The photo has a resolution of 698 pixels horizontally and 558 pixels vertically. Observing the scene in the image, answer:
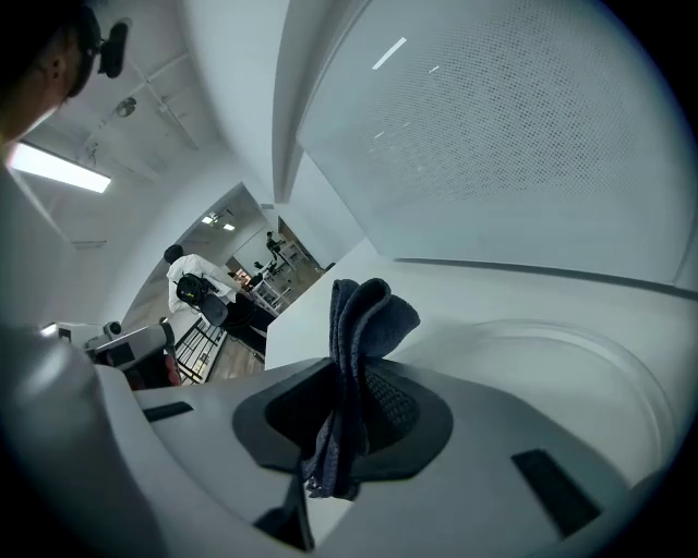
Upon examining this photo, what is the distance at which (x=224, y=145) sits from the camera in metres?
1.894

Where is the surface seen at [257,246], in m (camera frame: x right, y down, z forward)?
(-3.023, -0.972, 5.134)

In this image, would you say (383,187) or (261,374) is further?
(383,187)

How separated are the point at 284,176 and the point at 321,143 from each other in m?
1.791

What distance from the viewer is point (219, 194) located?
81.51 inches

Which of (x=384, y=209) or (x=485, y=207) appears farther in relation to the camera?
(x=384, y=209)

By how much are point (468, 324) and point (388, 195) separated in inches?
6.20

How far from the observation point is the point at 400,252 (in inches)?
9.57

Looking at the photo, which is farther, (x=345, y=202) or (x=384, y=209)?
(x=345, y=202)

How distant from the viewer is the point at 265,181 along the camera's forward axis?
5.873 feet

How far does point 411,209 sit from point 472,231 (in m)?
0.067

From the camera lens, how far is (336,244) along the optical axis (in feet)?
6.820

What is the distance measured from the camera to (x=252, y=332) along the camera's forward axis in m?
1.504

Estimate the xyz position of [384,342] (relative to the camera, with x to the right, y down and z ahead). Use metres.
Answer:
(0.026, 0.047, 0.110)

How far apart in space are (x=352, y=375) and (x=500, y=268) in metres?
0.183

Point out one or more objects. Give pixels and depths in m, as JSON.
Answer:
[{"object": "cloth", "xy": [370, 315], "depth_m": 0.100}]

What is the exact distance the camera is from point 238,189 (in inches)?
90.88

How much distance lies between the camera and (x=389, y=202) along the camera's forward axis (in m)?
0.180
